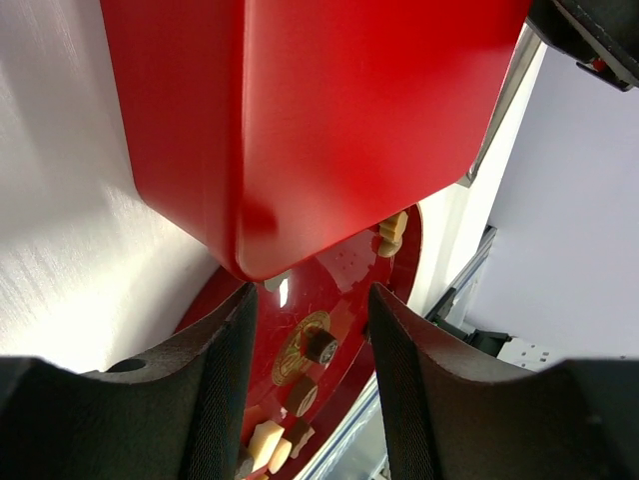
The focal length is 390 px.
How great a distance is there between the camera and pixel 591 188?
689 millimetres

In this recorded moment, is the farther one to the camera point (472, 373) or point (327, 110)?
point (327, 110)

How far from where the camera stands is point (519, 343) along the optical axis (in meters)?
0.560

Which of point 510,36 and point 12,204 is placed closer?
point 12,204

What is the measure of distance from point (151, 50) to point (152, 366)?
0.083m

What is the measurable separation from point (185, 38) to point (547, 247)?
0.863 m

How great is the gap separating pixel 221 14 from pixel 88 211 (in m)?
0.096

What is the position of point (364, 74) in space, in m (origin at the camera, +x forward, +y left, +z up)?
(0.118, -0.013, 0.050)

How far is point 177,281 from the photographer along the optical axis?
7.41 inches

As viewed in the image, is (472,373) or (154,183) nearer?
(472,373)

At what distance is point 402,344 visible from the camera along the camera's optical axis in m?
0.090

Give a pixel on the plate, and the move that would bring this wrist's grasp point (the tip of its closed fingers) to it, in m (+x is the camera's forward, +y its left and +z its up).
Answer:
(344, 268), offset (0.175, -0.023, -0.003)

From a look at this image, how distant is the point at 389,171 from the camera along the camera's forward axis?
0.159 m

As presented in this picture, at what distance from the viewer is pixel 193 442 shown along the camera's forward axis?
68 millimetres

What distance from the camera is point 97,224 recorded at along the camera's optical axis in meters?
0.145

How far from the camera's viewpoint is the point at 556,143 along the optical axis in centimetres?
68.7

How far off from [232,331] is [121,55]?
0.298 feet

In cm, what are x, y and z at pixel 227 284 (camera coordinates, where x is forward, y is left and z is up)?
(19.8, 4.7, -2.1)

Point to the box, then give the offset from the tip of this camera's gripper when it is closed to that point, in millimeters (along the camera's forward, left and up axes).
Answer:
(329,100), offset (-38, -6, 58)
